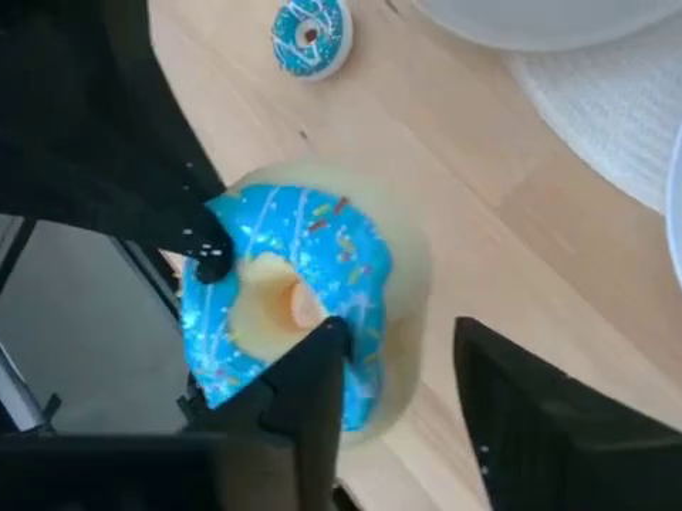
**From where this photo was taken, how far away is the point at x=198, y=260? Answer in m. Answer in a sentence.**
Along the camera's viewing axis, the point at x=198, y=260 is 0.134 m out.

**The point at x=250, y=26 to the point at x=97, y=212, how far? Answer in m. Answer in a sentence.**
A straight line from the point at x=250, y=26 to the point at x=97, y=212 would be 0.224 m long.

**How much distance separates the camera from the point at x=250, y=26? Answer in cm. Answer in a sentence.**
The distance between the lens and the point at x=250, y=26 is 29.5 cm.

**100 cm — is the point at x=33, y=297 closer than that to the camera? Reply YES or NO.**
NO

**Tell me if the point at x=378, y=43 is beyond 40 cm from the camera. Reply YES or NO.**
NO

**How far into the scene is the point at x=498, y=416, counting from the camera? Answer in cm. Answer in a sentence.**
The point at x=498, y=416 lies at roughly 6.9 cm from the camera.

